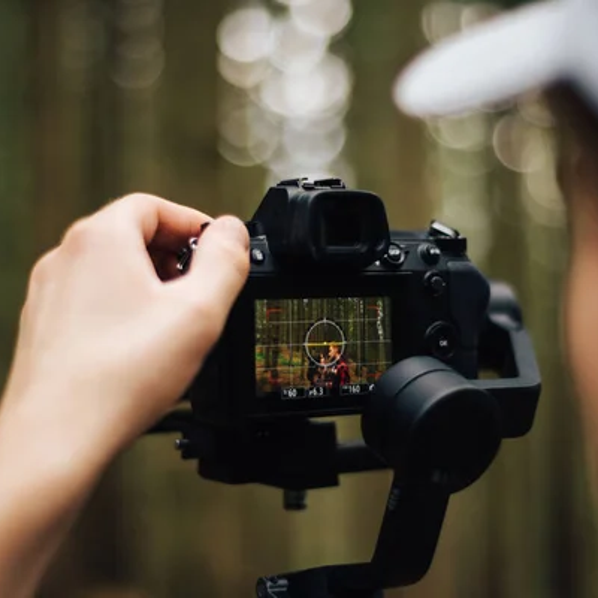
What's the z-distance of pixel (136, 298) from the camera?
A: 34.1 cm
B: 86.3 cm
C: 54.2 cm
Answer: C
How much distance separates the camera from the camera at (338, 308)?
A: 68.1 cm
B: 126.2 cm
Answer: A
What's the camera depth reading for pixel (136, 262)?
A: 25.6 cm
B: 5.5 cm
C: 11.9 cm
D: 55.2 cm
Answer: D
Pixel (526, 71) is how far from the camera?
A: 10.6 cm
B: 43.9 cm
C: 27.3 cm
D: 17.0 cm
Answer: B
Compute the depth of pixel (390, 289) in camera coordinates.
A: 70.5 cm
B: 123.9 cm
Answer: A
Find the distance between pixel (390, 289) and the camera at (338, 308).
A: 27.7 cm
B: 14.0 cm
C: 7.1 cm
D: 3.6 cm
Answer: D
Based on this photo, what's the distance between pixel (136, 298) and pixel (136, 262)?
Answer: 1.7 cm
